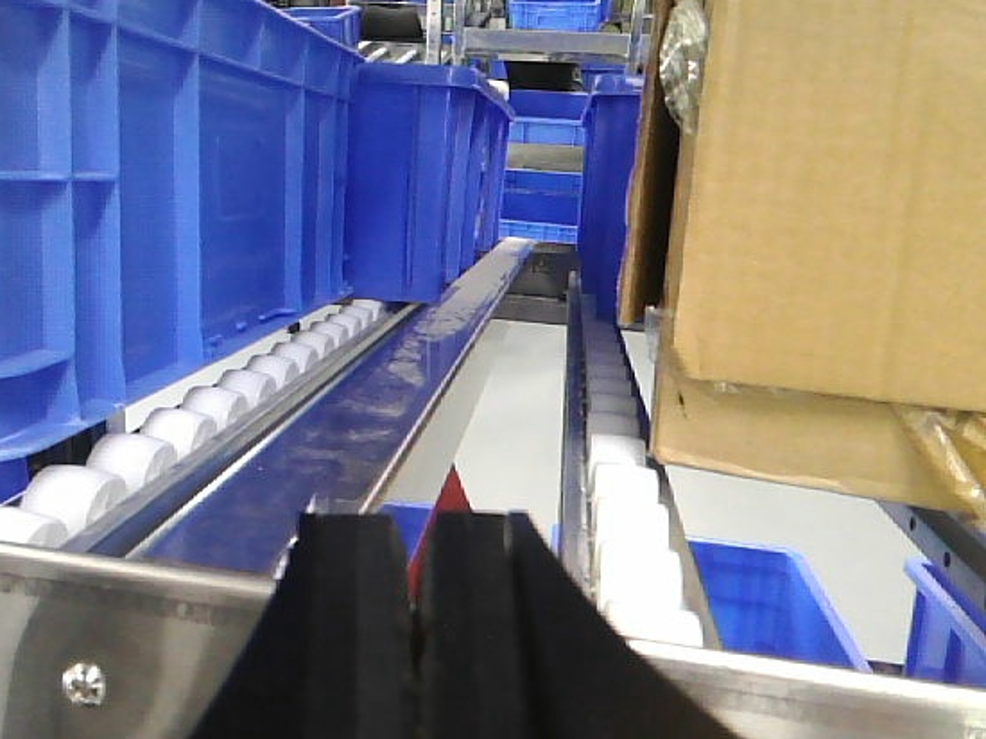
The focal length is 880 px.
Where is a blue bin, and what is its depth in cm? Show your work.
Position in the image: (431, 124)
Edge pixels: (416, 300), (434, 67)
Apparent size = sqrt((434 - 416)^2 + (300 - 67)^2) = 234 px
Actual size: about 16.2 cm
Depth = focal length * actual size / apparent size = 880 * 16.2 / 234 = 60.9 cm
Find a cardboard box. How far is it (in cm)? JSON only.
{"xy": [829, 262], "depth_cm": 27.8}
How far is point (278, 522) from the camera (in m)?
0.26
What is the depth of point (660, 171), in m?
0.36
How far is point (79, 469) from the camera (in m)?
0.29
